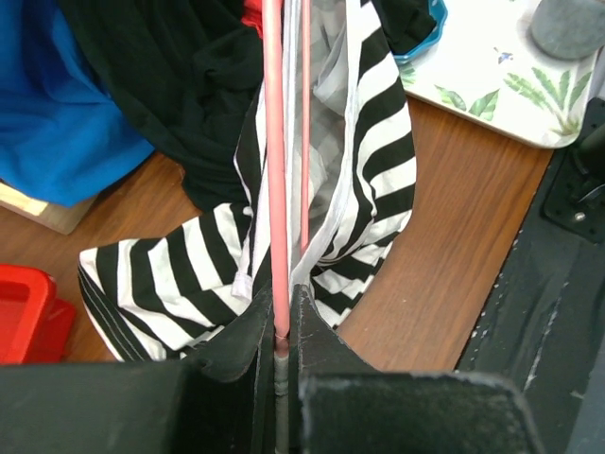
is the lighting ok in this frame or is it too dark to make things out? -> Lighting is fine, the scene is bright enough to make things out clearly.
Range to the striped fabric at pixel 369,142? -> 286 mm or so.
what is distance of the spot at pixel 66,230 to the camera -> The spot at pixel 66,230 sits about 365 mm away.
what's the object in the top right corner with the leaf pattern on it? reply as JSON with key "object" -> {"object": "white tray with green leaf print"}
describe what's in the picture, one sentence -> A wrist or gripper camera looks down past dark jaws and a pinkish rod at black-and-white striped fabric on a brown wood-look surface, with black and blue cloth, a red plastic container and a leaf-print tray around it.
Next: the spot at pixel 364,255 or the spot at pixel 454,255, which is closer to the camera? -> The spot at pixel 364,255, by the look of it.
